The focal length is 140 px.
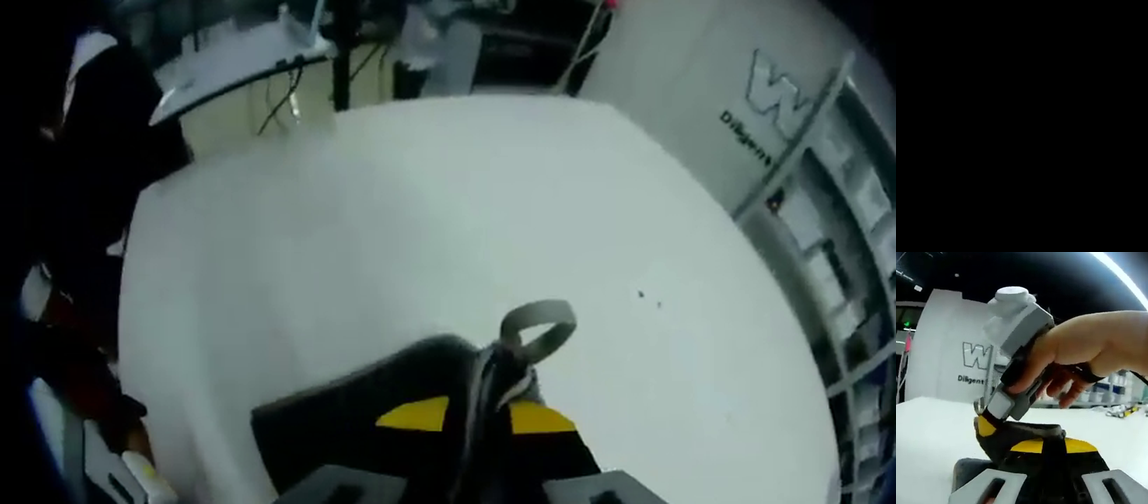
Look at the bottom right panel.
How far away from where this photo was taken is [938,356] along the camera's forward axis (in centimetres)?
218.0

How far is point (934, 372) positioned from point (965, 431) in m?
2.234

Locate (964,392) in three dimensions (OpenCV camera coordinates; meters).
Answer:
(-1.113, 0.275, 2.508)

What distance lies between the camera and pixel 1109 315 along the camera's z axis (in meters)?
0.100

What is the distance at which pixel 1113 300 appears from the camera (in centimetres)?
207.4

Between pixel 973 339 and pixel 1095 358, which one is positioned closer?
pixel 1095 358

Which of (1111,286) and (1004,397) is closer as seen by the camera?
(1004,397)

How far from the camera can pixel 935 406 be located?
0.686 meters

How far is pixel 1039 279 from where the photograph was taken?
79.39 inches

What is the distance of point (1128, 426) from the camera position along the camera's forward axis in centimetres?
59.3

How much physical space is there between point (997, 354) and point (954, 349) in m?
0.925

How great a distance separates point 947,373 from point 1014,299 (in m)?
2.653

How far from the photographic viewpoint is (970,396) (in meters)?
2.546

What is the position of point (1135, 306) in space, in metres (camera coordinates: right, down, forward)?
(2.397, -1.627, 1.965)

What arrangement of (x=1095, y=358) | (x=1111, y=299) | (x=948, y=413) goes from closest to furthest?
(x=1095, y=358) < (x=948, y=413) < (x=1111, y=299)

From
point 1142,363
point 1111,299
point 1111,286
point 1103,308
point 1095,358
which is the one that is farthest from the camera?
point 1103,308

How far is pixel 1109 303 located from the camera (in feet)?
7.140

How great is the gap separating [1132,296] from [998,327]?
3.157m

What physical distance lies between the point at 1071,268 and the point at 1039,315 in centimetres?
242.4

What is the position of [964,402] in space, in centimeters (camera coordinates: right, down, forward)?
(-113.2, 44.7, 249.2)

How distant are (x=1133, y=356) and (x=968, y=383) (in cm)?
270.4

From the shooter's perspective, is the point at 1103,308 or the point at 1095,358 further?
the point at 1103,308

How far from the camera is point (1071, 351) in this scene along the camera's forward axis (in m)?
0.118
